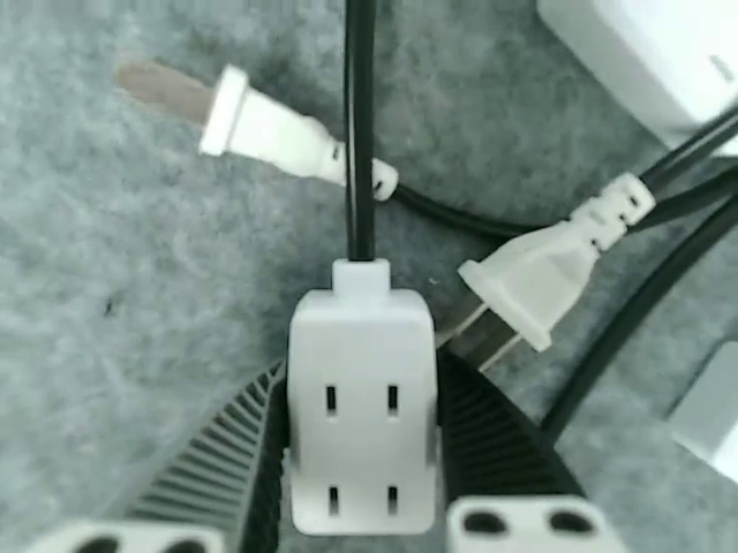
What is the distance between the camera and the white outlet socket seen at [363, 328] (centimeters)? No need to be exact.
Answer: 10
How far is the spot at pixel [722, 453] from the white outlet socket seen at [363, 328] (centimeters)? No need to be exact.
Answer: 9
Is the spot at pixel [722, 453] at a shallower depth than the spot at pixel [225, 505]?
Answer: no
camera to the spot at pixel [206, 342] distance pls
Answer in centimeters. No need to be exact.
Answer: 12
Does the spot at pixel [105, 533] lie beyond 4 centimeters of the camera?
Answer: yes
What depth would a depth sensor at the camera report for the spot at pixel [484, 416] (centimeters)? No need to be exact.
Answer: 10
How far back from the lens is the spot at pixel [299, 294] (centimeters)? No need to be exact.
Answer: 12
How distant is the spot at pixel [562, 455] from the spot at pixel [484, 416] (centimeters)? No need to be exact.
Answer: 5
